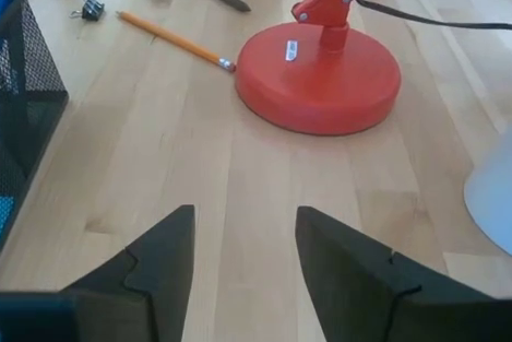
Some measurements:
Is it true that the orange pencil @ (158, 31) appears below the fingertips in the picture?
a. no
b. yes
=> a
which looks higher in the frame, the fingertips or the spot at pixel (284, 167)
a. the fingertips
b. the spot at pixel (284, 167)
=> b
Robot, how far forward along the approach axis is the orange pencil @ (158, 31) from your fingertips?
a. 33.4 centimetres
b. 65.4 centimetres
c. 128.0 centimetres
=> a
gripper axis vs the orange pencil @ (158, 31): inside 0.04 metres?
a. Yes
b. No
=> b
